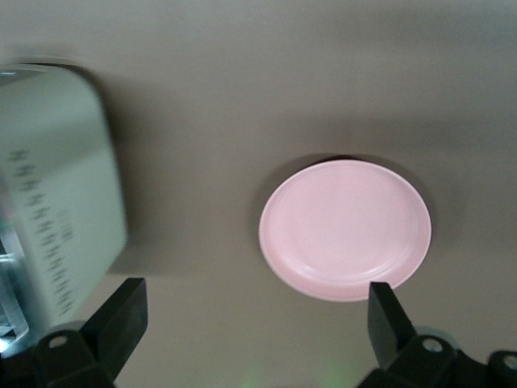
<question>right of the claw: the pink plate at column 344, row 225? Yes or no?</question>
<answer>Yes</answer>
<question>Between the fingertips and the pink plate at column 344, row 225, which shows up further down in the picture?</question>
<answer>In the picture, the fingertips appear further down.</answer>
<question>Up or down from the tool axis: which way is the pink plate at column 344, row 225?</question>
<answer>In the tool frame, pointing straight at the pink plate at column 344, row 225 requires the gripper to move down.</answer>
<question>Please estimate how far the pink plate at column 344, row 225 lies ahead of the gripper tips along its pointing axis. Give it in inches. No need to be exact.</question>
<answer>Along where the gripper points, the separation between its tips and the pink plate at column 344, row 225 is 12 in.</answer>
